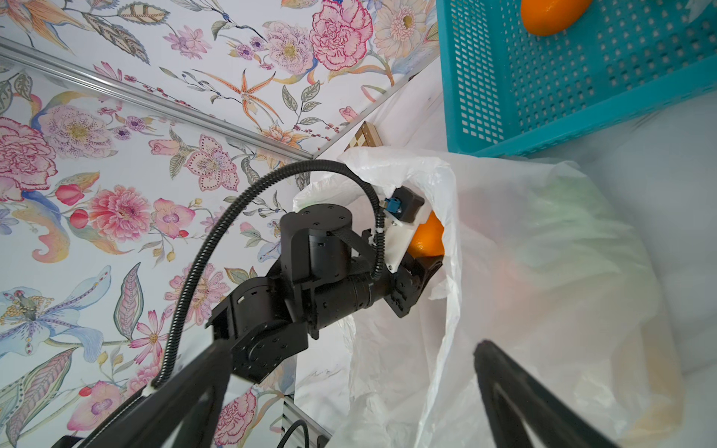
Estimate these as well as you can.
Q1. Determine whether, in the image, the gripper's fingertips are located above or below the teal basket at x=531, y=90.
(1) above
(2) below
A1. 2

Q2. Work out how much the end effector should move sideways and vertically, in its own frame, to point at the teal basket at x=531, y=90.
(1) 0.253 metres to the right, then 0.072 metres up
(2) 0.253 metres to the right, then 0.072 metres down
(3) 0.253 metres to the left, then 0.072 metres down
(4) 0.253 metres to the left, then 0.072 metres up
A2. 1

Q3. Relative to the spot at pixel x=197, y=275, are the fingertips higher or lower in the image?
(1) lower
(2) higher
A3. 1

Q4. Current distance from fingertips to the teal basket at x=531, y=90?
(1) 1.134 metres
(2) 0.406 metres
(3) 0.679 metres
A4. 2

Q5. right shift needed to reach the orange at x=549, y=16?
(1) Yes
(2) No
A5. 1

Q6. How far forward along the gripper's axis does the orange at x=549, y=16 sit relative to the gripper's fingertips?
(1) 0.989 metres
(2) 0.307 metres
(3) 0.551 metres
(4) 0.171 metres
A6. 2

